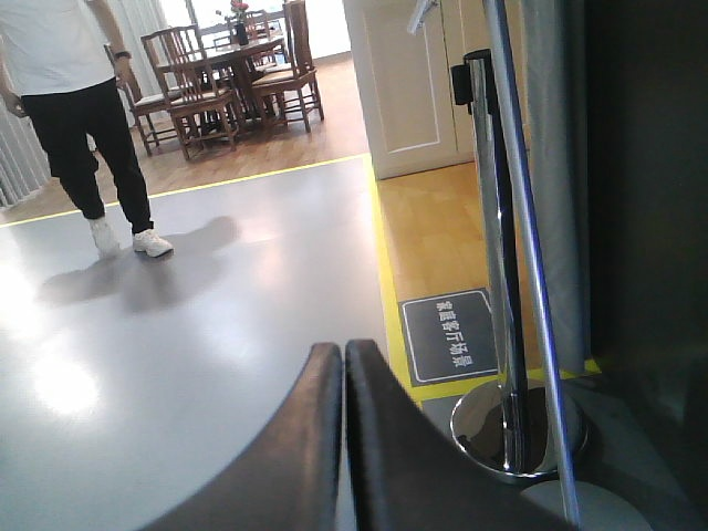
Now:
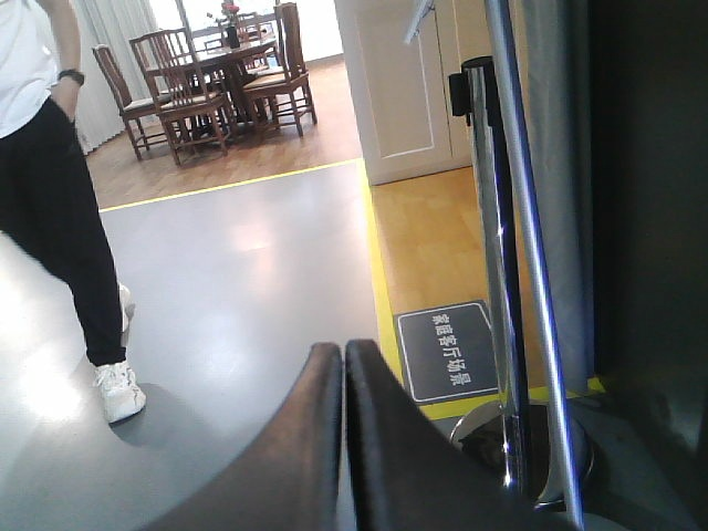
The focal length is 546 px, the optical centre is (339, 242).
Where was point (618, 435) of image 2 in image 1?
[612, 413]
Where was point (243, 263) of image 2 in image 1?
[252, 254]
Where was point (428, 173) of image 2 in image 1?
[433, 168]
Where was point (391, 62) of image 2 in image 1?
[397, 59]
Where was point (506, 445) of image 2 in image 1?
[505, 420]
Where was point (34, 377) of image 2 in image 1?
[51, 361]
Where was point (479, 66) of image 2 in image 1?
[480, 58]
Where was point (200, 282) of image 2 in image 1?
[211, 272]
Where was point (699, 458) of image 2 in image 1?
[687, 430]
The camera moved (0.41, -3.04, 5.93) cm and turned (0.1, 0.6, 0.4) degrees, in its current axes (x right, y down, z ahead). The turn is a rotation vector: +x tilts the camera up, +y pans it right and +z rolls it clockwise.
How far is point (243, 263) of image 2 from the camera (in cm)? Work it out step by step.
Match in image 1: (252, 254)
Lens distortion: small
Corrected for the turn = (252, 254) rotated by (-0.1, -0.6, -0.4) degrees = (246, 256)
Parallax in y = 256 - 263 = -7 px, too small to triangulate
Estimated depth ≈ 231.3 cm
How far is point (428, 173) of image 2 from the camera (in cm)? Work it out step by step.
Match in image 1: (433, 168)
Lens distortion: small
Corrected for the turn = (433, 168) rotated by (-0.1, -0.6, -0.4) degrees = (427, 168)
Parallax in y = 168 - 173 = -5 px, too small to triangulate
Estimated depth ≈ 291.1 cm
